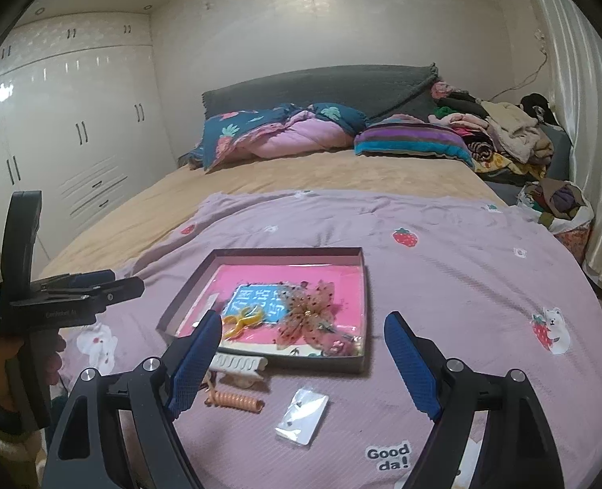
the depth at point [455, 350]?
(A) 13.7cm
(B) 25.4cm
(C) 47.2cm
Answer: (B) 25.4cm
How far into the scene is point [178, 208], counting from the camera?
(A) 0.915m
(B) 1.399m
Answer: (A) 0.915m
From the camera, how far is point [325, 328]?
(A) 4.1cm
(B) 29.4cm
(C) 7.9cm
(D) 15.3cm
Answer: (B) 29.4cm
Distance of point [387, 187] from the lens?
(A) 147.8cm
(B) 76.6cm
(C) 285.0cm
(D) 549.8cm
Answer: (B) 76.6cm
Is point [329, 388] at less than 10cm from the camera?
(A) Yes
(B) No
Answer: (B) No
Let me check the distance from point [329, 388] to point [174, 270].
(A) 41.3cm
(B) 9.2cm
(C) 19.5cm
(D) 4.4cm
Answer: (A) 41.3cm
